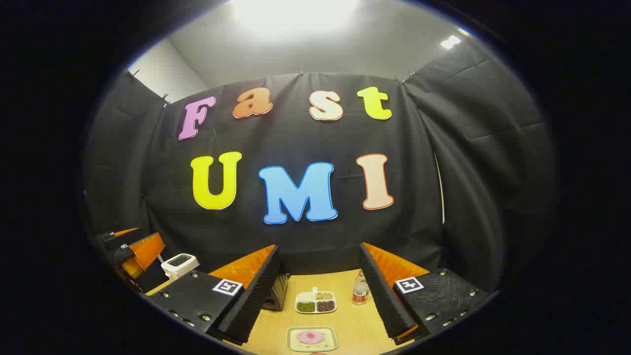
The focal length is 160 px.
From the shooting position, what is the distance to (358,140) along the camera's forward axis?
0.664 metres

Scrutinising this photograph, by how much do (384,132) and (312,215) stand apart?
1.806 ft

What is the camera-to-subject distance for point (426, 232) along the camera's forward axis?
611 millimetres

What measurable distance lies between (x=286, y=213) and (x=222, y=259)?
0.470 meters

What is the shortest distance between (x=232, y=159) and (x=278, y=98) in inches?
15.75

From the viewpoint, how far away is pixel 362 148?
662mm

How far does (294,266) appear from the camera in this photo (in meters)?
0.642

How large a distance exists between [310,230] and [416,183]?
550 millimetres

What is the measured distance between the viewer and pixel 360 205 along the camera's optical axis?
65.2 centimetres

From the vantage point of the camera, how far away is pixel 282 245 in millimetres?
637

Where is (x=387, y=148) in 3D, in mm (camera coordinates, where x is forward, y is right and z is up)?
(665, 329, 170)

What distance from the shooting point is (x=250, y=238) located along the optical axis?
2.070 ft

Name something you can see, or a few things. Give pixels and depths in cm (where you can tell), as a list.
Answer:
- oven [277, 292]: 38.6 cm
- white toaster [180, 265]
- small bottle [360, 292]: 37.1 cm

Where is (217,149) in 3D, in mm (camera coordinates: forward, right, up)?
(632, -474, 173)

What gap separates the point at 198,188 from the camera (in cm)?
61.3
